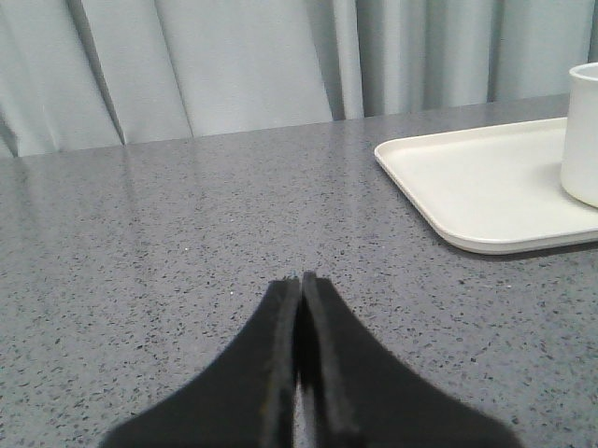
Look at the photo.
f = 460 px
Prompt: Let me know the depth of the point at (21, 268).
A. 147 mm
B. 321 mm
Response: B

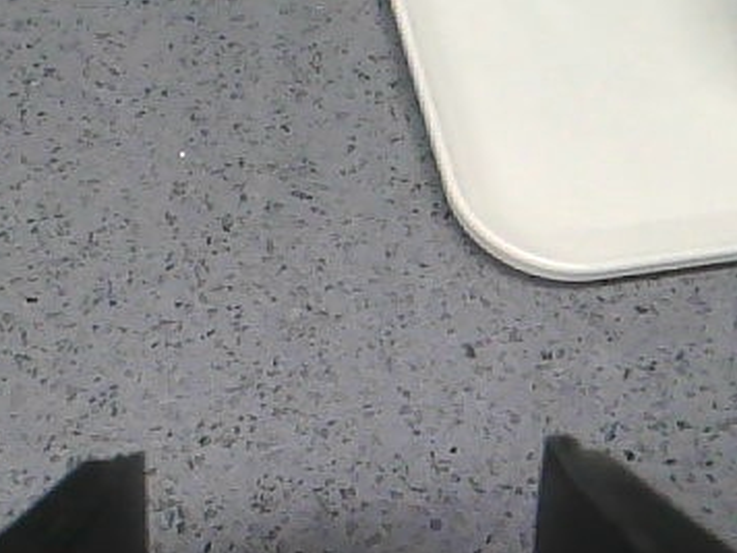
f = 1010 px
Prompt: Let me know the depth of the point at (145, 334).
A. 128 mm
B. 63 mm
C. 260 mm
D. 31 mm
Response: C

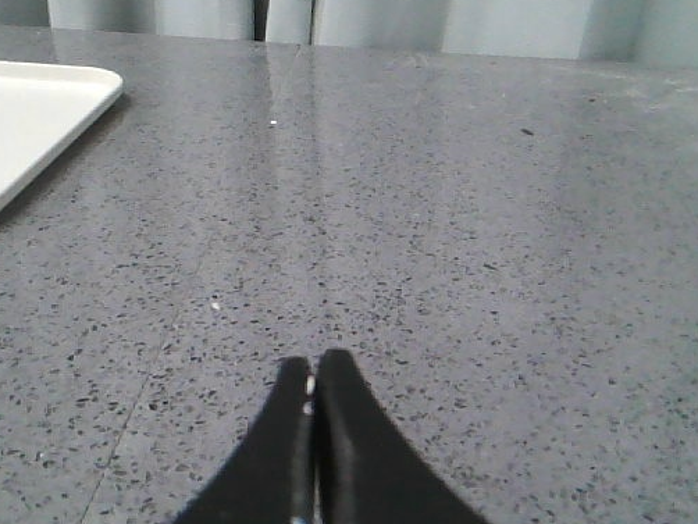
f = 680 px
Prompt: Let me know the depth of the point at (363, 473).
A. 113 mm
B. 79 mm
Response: B

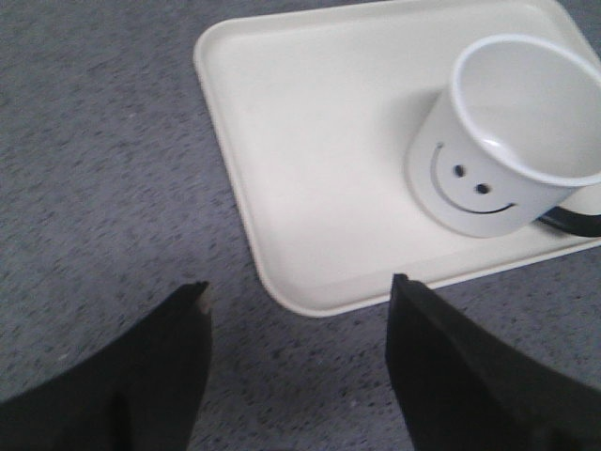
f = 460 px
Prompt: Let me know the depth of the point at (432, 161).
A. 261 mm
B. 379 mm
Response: A

